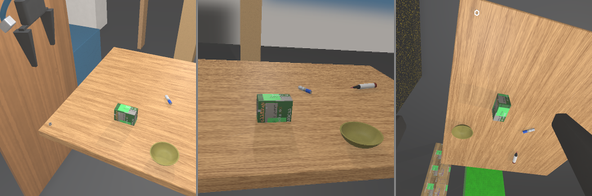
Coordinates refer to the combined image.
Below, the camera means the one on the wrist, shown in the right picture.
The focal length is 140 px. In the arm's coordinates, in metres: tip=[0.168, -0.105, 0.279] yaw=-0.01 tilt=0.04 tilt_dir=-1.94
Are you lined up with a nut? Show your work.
Nut: at (475, 11)
Going straight down, the gripper lands at: (479, 31)
Error right in the image ≈ -0.008 m
Error up in the image ≈ 0.038 m
Image right, in the arm's axes = (cos(yaw), sin(yaw)) = (cos(-0.01), sin(-0.01)) = (1.000, -0.010)
Image up, in the arm's axes = (-sin(yaw), cos(yaw)) = (0.010, 1.000)
Move = error right · image right + error up · image up = -0.008 · (1.000, -0.010) + 0.038 · (0.010, 1.000) = (-0.008, 0.038) m
Goal = tip + move = (0.168, -0.105) + (-0.008, 0.038) = (0.160, -0.067) m
Length of the move = √((-0.008)² + 0.038²) = 0.039 m
Lined up (within 0.02 m)? 0.039 ≥ 0.02, so no
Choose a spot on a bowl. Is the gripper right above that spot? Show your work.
Bowl: at (462, 131)
Going straight down, the gripper lands at: (479, 31)
Error right in the image ≈ -0.070 m
Error up in the image ≈ -0.356 m
Image right, in the arm's axes = (cos(yaw), sin(yaw)) = (cos(-0.01), sin(-0.01)) = (1.000, -0.010)
Image up, in the arm's axes = (-sin(yaw), cos(yaw)) = (0.010, 1.000)
Move = error right · image right + error up · image up = -0.070 · (1.000, -0.010) + (-0.356) · (0.010, 1.000) = (-0.074, -0.355) m
Goal = tip + move = (0.168, -0.105) + (-0.074, -0.355) = (0.094, -0.460) m
Length of the move = √((-0.074)² + (-0.355)²) = 0.363 m
Lined up (within 0.02 m)? 0.363 ≥ 0.02, so no
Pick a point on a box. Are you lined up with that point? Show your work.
Box: at (500, 107)
Going straight down, the gripper lands at: (479, 31)
Error right in the image ≈ 0.059 m
Error up in the image ≈ -0.188 m
Image right, in the arm's axes = (cos(yaw), sin(yaw)) = (cos(-0.01), sin(-0.01)) = (1.000, -0.010)
Image up, in the arm's axes = (-sin(yaw), cos(yaw)) = (0.010, 1.000)
Move = error right · image right + error up · image up = 0.059 · (1.000, -0.010) + (-0.188) · (0.010, 1.000) = (0.057, -0.189) m
Goal = tip + move = (0.168, -0.105) + (0.057, -0.189) = (0.225, -0.294) m
Length of the move = √(0.057² + (-0.189)²) = 0.197 m
Lined up (within 0.02 m)? 0.197 ≥ 0.02, so no
